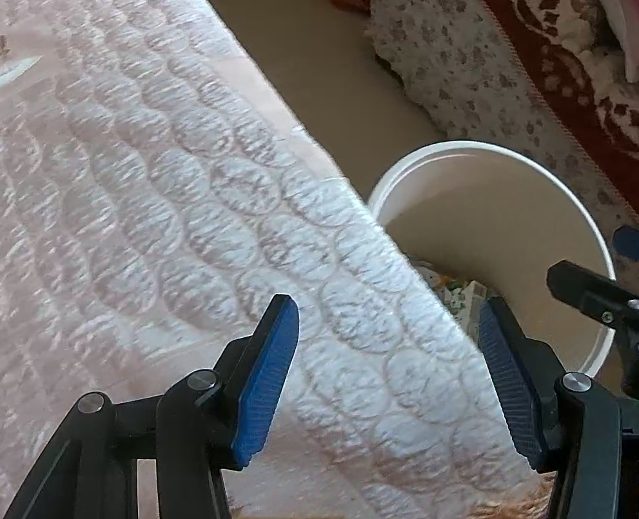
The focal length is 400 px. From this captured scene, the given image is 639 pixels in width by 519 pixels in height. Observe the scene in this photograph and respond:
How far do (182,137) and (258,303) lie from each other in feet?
0.37

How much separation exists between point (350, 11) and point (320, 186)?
43.54 inches

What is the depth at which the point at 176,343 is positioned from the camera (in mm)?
174

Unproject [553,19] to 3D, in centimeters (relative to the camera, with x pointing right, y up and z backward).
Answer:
(35.5, 37.1, -45.6)

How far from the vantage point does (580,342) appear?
0.33m

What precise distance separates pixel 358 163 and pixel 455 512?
0.74 m

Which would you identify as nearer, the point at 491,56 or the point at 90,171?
the point at 90,171

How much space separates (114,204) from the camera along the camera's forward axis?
200mm

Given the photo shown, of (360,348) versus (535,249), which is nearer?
(360,348)

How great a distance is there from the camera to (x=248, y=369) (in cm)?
8.8

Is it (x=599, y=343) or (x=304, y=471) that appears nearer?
(x=304, y=471)

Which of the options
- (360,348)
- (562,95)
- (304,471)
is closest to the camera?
(304,471)

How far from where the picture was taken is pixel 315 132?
0.84 metres

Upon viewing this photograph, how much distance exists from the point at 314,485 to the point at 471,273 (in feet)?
1.43

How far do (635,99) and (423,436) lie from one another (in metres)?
0.58

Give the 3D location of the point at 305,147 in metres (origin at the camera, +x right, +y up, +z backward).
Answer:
(-0.009, 0.067, -0.233)

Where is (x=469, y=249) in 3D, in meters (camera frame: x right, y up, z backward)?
(0.196, 0.010, -0.496)

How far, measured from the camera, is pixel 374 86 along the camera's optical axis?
0.92 m

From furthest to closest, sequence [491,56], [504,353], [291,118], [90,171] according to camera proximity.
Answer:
[491,56], [291,118], [90,171], [504,353]

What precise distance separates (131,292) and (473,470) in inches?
7.18

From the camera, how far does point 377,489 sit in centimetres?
15.4

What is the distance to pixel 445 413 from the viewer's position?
170 millimetres

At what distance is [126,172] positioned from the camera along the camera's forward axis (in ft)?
0.69
